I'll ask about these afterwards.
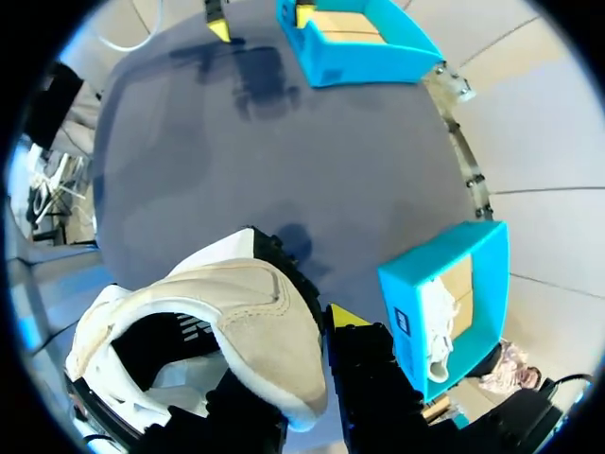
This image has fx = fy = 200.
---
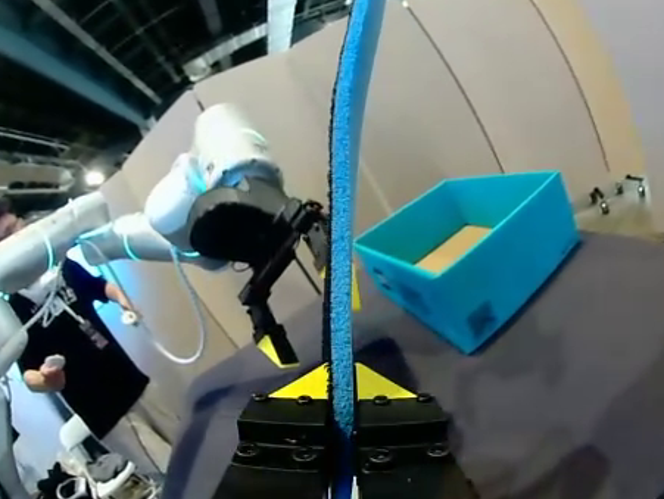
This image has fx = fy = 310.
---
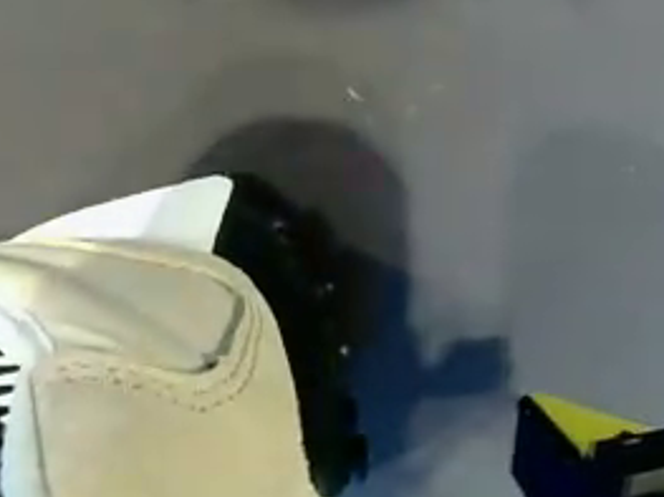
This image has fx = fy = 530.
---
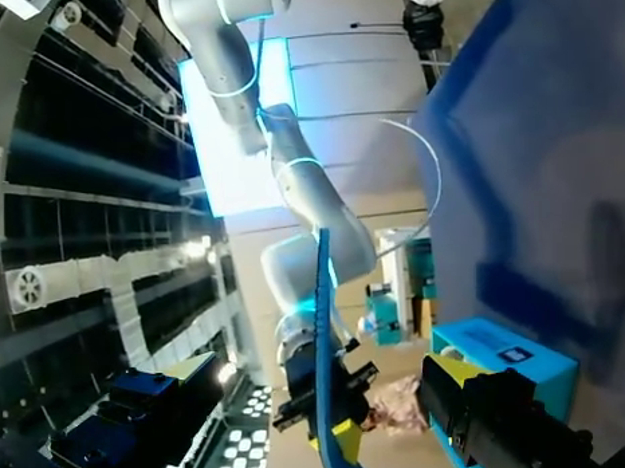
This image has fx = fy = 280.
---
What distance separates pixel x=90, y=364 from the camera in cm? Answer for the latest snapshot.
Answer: 295.7 cm
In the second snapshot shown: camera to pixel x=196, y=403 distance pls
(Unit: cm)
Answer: 71.9 cm
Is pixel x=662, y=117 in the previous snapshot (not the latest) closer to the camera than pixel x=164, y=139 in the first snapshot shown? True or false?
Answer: True
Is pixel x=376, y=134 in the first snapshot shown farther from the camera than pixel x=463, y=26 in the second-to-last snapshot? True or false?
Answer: True
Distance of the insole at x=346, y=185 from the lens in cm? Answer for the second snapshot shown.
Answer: 8.8 cm
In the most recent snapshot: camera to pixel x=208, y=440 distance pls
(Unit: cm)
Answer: 471.9 cm
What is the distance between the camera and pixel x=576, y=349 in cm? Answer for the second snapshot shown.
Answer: 27.6 cm
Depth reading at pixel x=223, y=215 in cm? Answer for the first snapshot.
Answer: 33.9 cm
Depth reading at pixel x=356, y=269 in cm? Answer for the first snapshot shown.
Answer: 38.5 cm
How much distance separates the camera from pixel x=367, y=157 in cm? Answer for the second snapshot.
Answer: 182.5 cm
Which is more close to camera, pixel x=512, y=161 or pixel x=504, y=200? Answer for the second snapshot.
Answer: Pixel x=504, y=200
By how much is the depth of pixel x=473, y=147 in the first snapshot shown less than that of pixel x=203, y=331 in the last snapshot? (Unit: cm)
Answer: 466.7 cm
